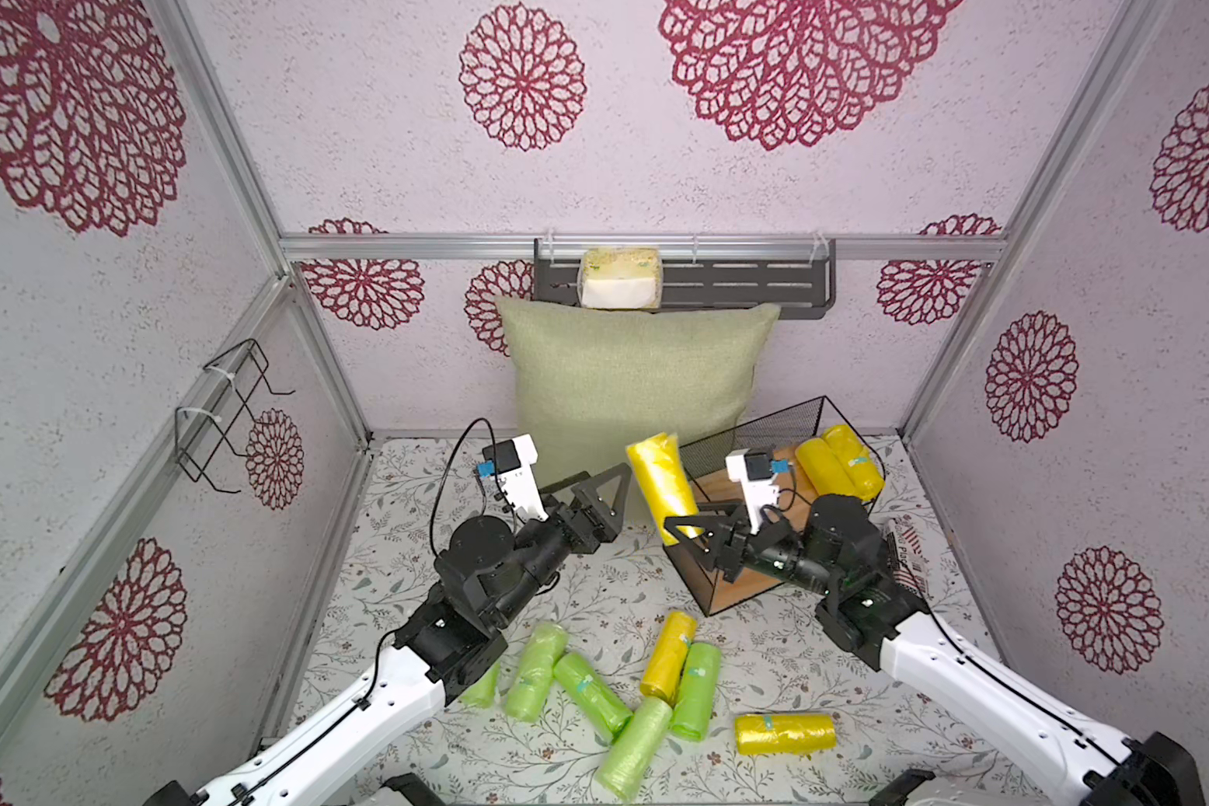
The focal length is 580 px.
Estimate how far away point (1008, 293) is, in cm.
98.4
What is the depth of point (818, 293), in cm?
94.8
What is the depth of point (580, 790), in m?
0.800
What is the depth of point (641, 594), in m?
1.001
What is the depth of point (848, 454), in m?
0.922
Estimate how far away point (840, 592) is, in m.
0.589
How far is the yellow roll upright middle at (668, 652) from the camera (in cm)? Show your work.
Actual size: about 13.5 cm
Endpoints: (654, 692), (681, 611)
Size in the image = sqrt((681 - 654)^2 + (692 - 611)^2) = 85 px
Distance from the camera = focal length * actual size / size in the image = 580 * 13.5 / 85 = 92.1 cm
